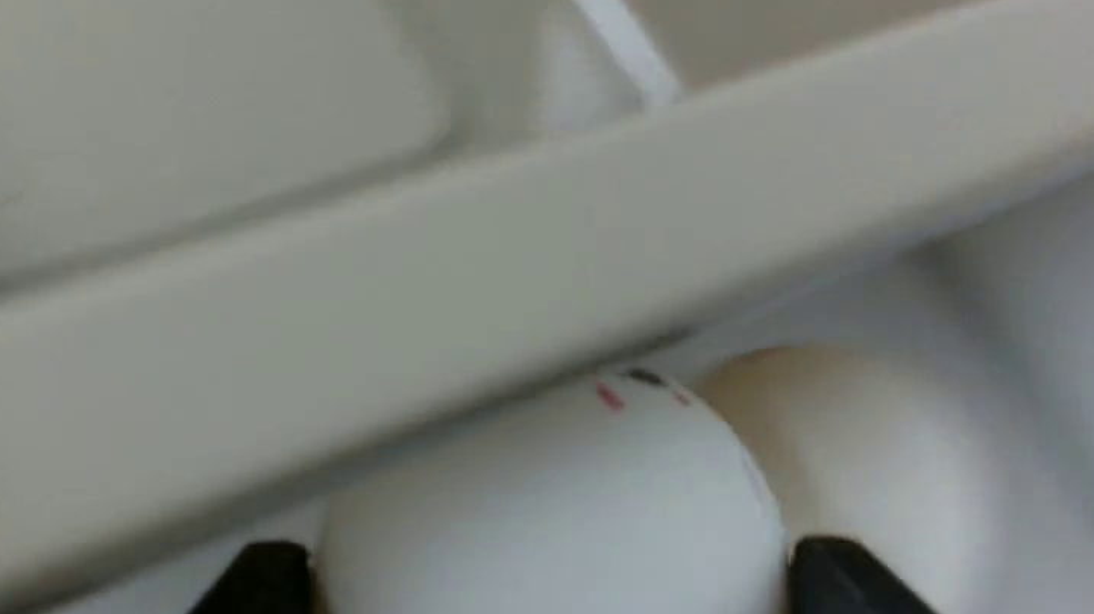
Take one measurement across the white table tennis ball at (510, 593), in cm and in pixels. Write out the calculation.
Real size ≈ 3.6 cm
Edge pixels: (321, 599), (782, 585)
Apparent size = √((782 - 321)² + (599 - 585)²) = 461 px
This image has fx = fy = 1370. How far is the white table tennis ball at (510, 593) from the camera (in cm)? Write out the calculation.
Distance = focal length · real size / apparent size = 1370 · 3.6 / 461 = 10.7 cm
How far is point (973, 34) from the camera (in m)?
0.093
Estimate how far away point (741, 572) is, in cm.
10.7
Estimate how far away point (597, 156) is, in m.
0.076
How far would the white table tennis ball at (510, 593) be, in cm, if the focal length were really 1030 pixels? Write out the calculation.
Distance = focal length · real size / apparent size = 1030 · 3.6 / 461 = 8.0 cm
